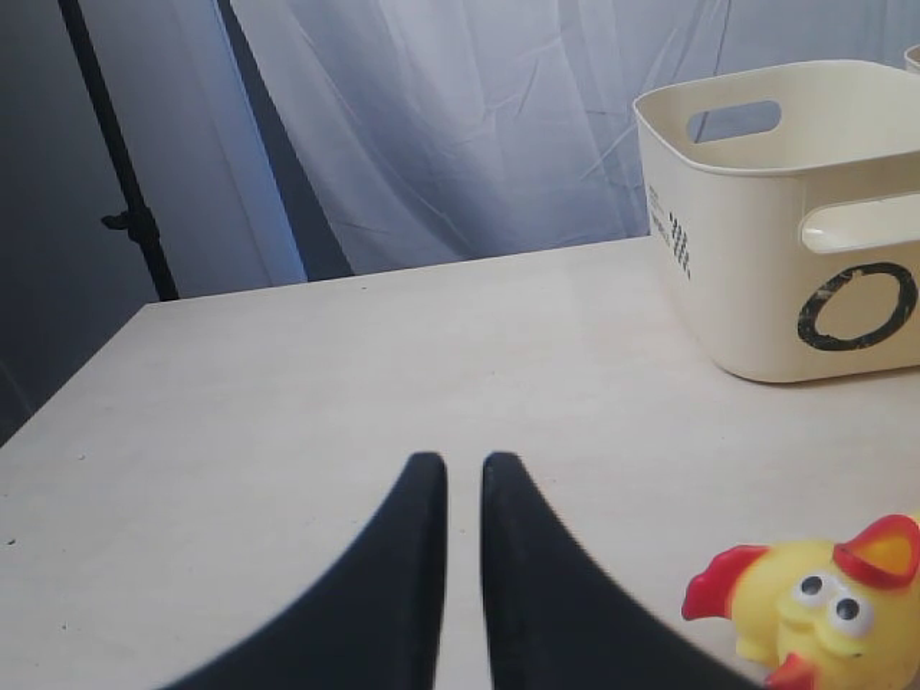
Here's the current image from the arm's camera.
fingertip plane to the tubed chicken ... 3.2 inches
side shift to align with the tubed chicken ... right: 4.6 inches
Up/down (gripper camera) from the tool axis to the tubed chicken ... down
